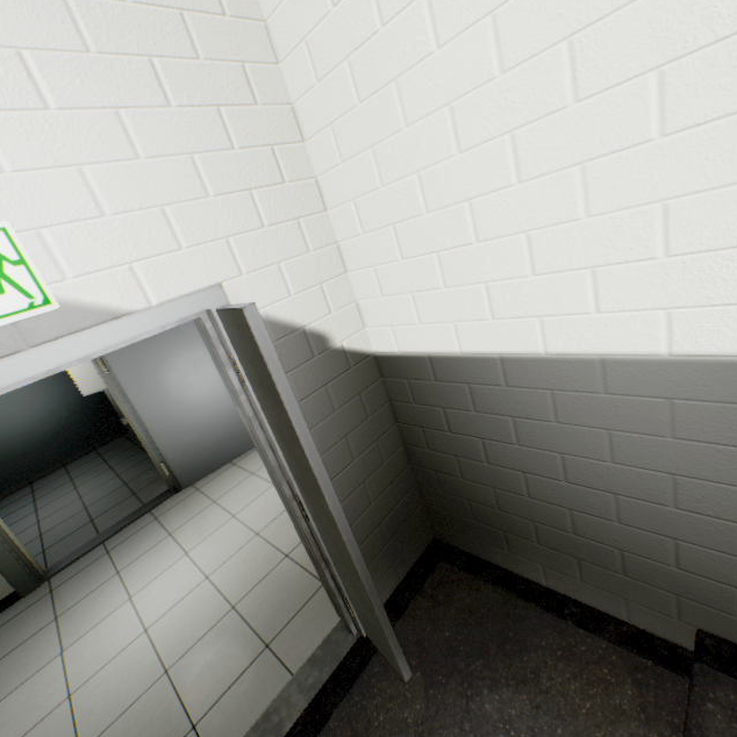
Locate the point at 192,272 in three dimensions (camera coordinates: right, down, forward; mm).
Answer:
(-718, -391, 1519)

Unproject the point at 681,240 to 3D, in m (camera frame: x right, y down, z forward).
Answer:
(0.92, -0.38, 1.09)

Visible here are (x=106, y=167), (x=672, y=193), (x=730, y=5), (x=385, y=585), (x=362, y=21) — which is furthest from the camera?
(x=385, y=585)

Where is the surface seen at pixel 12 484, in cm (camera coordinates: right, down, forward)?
(-600, 195, 629)

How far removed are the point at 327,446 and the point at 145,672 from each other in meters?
2.08

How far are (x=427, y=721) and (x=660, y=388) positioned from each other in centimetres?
185

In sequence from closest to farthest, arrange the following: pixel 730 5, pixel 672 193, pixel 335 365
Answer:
pixel 730 5, pixel 672 193, pixel 335 365

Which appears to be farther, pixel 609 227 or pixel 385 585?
pixel 385 585

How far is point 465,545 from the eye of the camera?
255 cm

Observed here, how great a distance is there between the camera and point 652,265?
1.17m

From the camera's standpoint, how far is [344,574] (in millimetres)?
1940

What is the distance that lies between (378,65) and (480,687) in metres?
2.84

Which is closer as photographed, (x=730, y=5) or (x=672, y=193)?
(x=730, y=5)

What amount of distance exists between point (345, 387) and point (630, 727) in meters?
1.94

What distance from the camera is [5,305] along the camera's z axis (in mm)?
1122

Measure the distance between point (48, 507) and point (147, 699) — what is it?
4415 millimetres

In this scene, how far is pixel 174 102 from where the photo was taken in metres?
1.45

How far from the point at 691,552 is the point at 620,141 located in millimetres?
1585

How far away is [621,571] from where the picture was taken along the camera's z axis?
1.78 m

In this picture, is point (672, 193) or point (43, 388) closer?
point (672, 193)

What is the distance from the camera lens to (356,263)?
2.01 meters

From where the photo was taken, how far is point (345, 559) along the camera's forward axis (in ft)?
5.74

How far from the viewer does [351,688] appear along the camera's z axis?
6.61 ft
